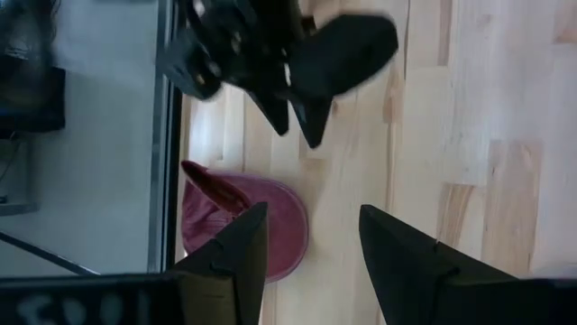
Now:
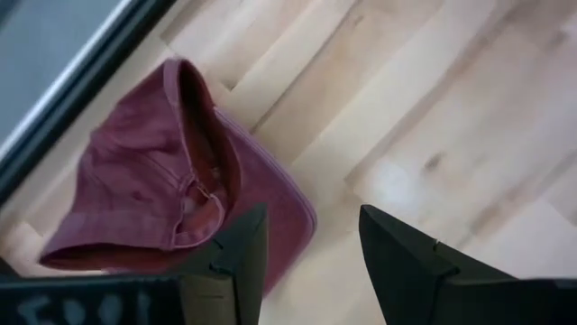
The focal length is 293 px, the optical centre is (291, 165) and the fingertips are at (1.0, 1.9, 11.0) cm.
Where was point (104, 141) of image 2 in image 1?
[185, 226]
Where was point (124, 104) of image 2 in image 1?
[185, 202]
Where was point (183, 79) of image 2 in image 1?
[186, 168]
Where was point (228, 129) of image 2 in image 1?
[226, 177]
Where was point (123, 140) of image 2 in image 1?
[193, 219]
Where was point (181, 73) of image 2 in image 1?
[184, 166]
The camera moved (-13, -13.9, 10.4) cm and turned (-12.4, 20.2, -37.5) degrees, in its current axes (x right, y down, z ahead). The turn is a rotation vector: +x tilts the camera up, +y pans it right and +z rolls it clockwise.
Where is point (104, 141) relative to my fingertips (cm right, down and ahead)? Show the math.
In image 1: (185, 226)
Lens distortion: small
Corrected for the turn = (185, 226) rotated by (12.4, -20.2, 37.5) degrees = (53, 38)
Disparity in y = 38 - 141 = -103 px
Pixels from centre = 38 - 165 = -127 px
Depth = (focal length * move down - pixels from centre * move ahead) / disparity = (293 * (-13.9) - (-127) * 10.4) / (-103) = (-4072.7 - (-1320.8)) / (-103) = -2751.9 / (-103) = 26.7 cm
Right of the camera: about -17.2 cm
Down from the camera: about -2.3 cm
From the fingertips = (right, down, depth) - fingertips = (-17.2, -2.3, 26.7) - (1.0, 1.9, 11.0) = (-18.2, -4.2, 15.7) cm
Between the fingers? no
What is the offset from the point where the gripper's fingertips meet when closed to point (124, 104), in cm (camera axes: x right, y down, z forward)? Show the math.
In image 1: (185, 202)
Lens distortion: small
Corrected for the turn = (185, 202) rotated by (12.4, -20.2, 37.5) degrees = (70, 14)
Disparity in y = 14 - 104 = -90 px
Pixels from centre = 14 - 165 = -151 px
Depth = (focal length * move down - pixels from centre * move ahead) / disparity = (293 * (-13.9) - (-151) * 10.4) / (-90) = (-4072.7 - (-1570.4)) / (-90) = -2502.3 / (-90) = 27.8 cm
Right of the camera = (x - centre x) * depth / focal length = (124 - 291) * 27.8 / 293 = -15.8 cm
Down from the camera = (y - centre y) * depth / focal length = (104 - 165) * 27.8 / 293 = -5.8 cm
From the fingertips = (right, down, depth) - fingertips = (-15.8, -5.8, 27.8) - (1.0, 1.9, 11.0) = (-16.8, -7.7, 16.8) cm
Between the fingers? no
